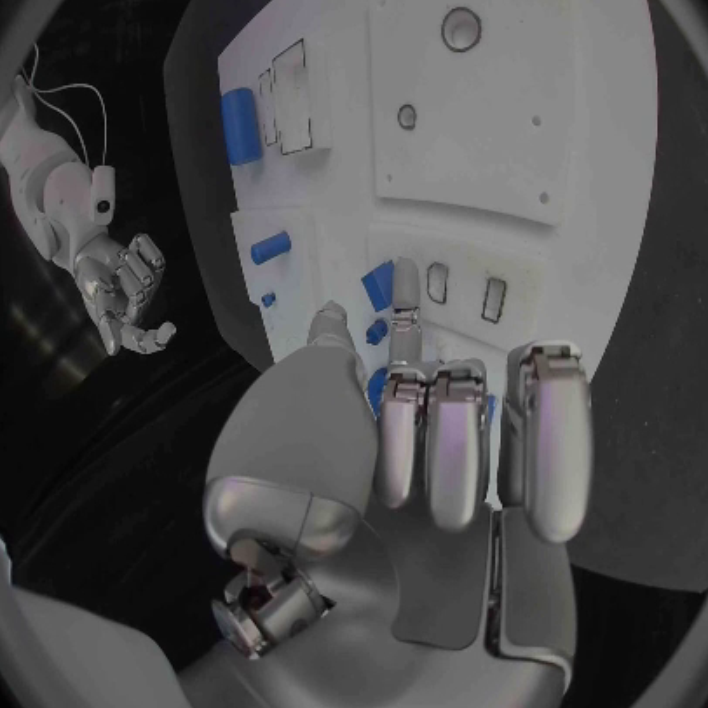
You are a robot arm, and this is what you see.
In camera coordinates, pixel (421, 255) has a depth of 14.3 centimeters.
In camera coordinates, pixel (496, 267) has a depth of 11.5 centimeters.
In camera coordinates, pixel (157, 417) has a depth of 93.2 centimeters.
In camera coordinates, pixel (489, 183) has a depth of 9.7 centimeters.
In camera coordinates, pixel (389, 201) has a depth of 14.6 centimeters.
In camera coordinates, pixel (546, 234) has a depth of 9.4 centimeters.
